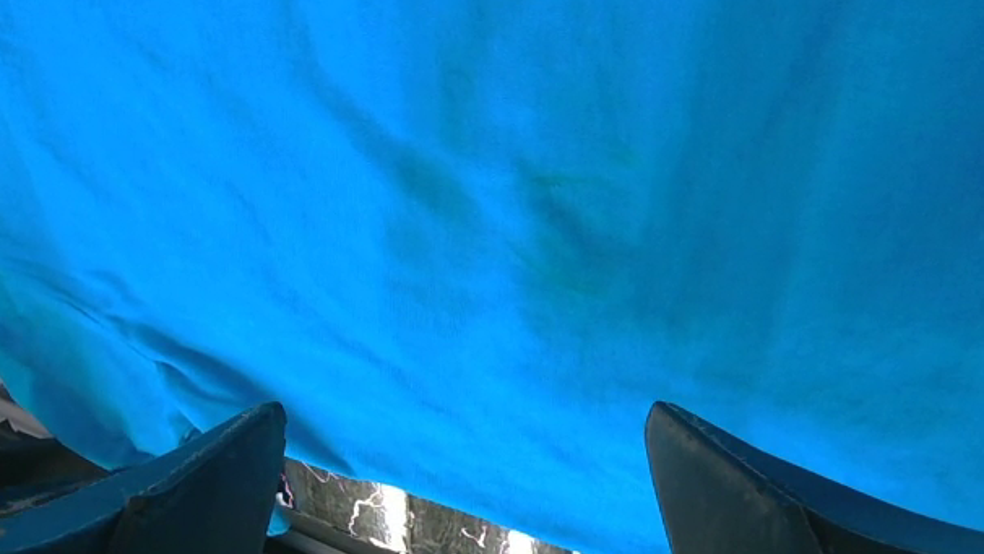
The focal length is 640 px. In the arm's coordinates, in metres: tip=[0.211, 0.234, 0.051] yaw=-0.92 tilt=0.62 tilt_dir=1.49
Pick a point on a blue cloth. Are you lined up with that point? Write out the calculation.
Blue cloth: pixel (461, 200)
Where the gripper would land if lowered vertically: (530, 348)
Error right in the image ≈ -0.021 m
Error up in the image ≈ 0.041 m
Image right, in the arm's axes = (cos(yaw), sin(yaw)) = (cos(-0.92), sin(-0.92)) = (0.606, -0.796)
Image up, in the arm's axes = (-sin(yaw), cos(yaw)) = (0.796, 0.606)
Move = error right × image right + error up × image up = -0.021 × (0.606, -0.796) + 0.041 × (0.796, 0.606) = (0.020, 0.042) m
Goal = tip + move = (0.211, 0.234) + (0.020, 0.042) = (0.231, 0.276) m
Length of the move = √(0.020² + 0.042²) = 0.047 m
Lined up (within 0.02 m)? 0.047 ≥ 0.02, so no
